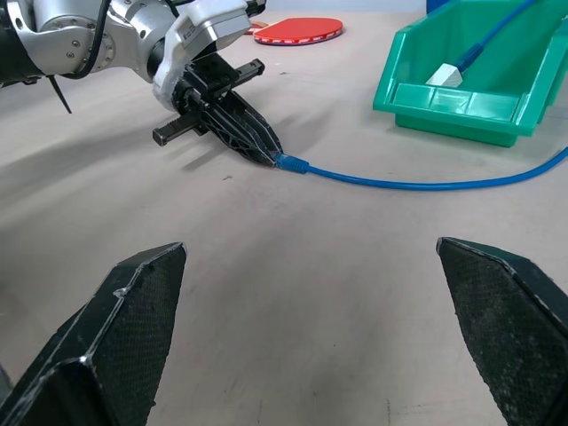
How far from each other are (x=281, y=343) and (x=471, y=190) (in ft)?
0.522

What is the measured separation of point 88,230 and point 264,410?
18.8 centimetres

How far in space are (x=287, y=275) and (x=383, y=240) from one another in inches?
2.40

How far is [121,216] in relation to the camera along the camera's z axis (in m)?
0.263

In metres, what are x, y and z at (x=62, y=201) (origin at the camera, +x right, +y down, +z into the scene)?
(-0.182, -0.011, 0.292)

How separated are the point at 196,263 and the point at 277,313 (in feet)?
0.211

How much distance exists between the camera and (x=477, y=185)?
22.7cm

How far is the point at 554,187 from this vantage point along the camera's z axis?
21.7 cm

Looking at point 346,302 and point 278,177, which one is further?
point 278,177

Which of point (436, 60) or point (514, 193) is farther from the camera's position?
point (436, 60)

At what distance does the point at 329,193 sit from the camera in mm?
249

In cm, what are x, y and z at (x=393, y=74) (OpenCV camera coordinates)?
(9.6, -11.8, 29.5)

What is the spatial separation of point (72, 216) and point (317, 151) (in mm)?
202

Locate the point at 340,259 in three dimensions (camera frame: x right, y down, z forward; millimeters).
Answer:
(34, 26, 199)

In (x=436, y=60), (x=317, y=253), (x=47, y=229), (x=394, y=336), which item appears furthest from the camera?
(x=436, y=60)

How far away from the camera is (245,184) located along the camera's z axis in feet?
0.895

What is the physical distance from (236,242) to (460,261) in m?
0.152

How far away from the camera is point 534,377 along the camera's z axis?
63 mm

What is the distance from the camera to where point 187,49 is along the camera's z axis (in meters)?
0.267

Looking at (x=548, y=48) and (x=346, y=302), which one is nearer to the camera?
(x=346, y=302)

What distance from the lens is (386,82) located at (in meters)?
0.295

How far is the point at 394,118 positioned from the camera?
1.051ft

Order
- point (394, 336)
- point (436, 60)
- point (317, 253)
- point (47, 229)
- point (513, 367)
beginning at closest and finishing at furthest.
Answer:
point (513, 367), point (394, 336), point (317, 253), point (47, 229), point (436, 60)
